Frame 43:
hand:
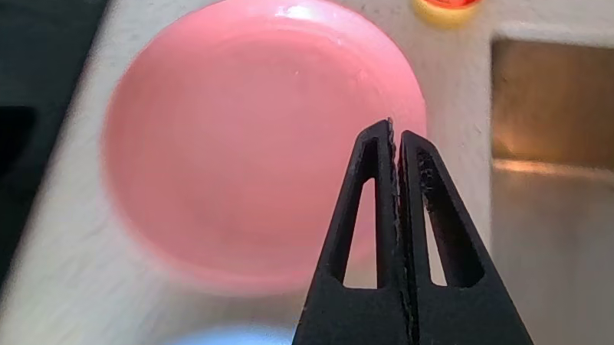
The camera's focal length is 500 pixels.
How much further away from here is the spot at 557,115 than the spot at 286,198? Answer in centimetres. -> 12.4 cm.
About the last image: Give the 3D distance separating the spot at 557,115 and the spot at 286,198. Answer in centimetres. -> 27.6 cm.
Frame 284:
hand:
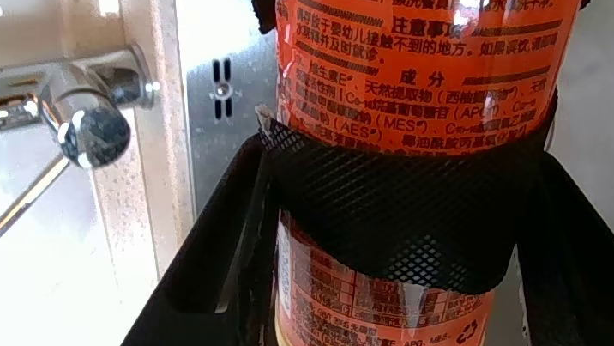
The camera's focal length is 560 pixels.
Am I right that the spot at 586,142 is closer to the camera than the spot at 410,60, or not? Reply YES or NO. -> NO.
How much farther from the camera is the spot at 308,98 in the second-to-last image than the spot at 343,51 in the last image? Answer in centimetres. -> 24.4 cm.
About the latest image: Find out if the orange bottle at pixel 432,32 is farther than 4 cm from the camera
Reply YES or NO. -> YES.
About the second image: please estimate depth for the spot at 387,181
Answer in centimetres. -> 9.8 cm.
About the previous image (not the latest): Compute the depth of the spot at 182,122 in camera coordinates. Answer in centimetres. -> 32.7 cm.
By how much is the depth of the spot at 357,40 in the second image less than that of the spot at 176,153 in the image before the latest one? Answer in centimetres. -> 22.6 cm.
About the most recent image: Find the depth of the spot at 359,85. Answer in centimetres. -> 9.3 cm.
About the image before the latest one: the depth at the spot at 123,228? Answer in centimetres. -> 30.4 cm.
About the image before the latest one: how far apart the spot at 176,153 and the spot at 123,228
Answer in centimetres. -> 5.5 cm.
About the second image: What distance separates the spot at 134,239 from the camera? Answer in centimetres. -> 58.0 cm.
